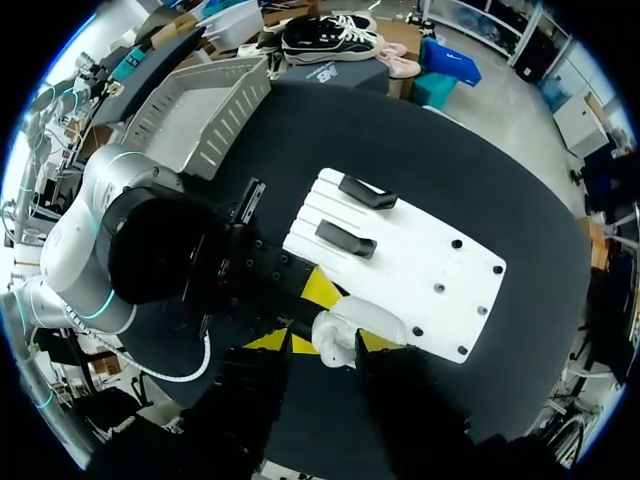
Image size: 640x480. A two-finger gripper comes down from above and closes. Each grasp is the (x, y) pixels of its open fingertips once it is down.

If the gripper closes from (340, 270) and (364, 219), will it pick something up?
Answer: Yes

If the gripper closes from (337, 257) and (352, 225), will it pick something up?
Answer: Yes

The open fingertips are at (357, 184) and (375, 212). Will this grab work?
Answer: No

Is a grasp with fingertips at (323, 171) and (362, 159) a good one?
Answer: No

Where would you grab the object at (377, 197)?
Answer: [[358, 212], [373, 183]]

